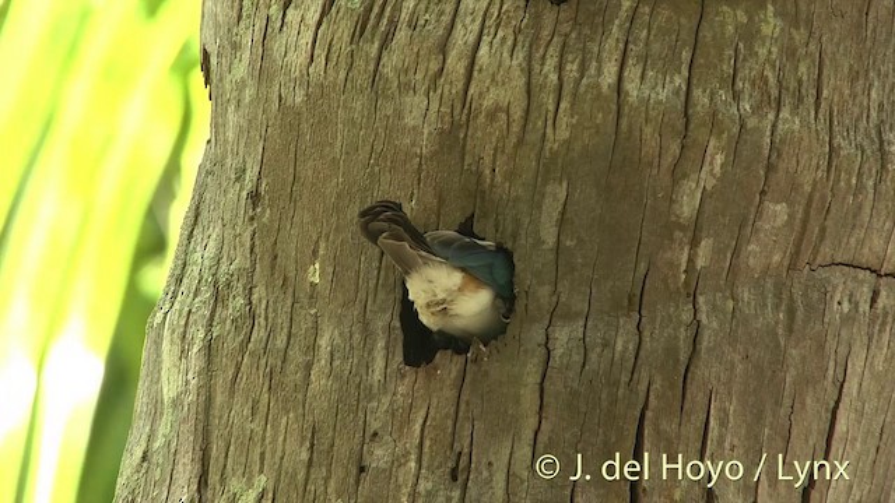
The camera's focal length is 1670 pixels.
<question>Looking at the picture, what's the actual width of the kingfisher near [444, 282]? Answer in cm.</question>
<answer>The estimated width of the kingfisher near [444, 282] is 8.8 cm.</answer>
